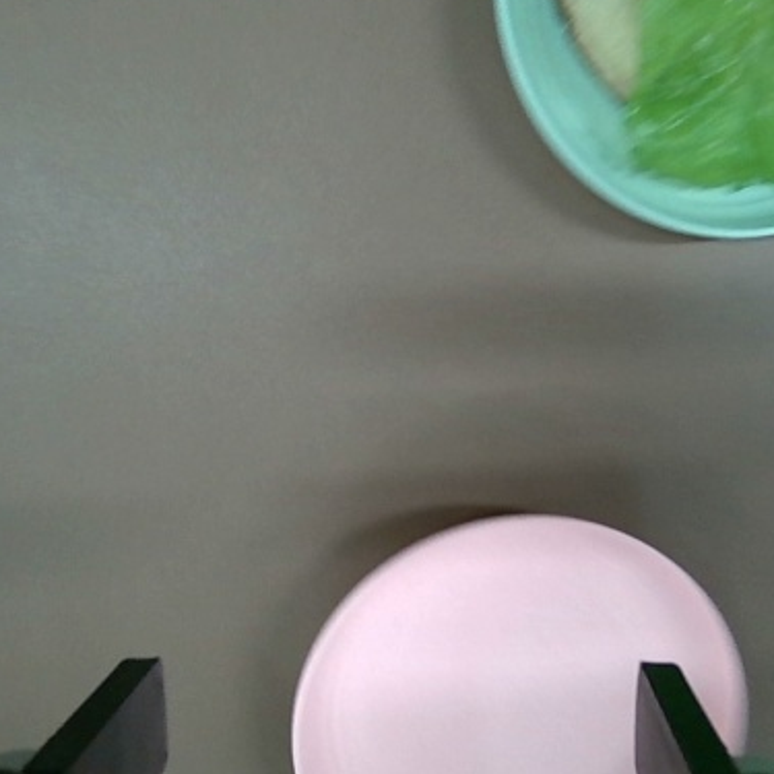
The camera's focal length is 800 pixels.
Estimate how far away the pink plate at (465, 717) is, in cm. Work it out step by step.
True span ≈ 19.9 cm
Opposite edges: (296, 704), (746, 704)
Span in pixels = 746 − 296 = 450 px
Depth = focal length × true span ÷ span in pixels = 800 × 19.9 ÷ 450 = 35.4 cm
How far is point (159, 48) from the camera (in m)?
0.32
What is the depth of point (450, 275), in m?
0.34
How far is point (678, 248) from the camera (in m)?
0.35
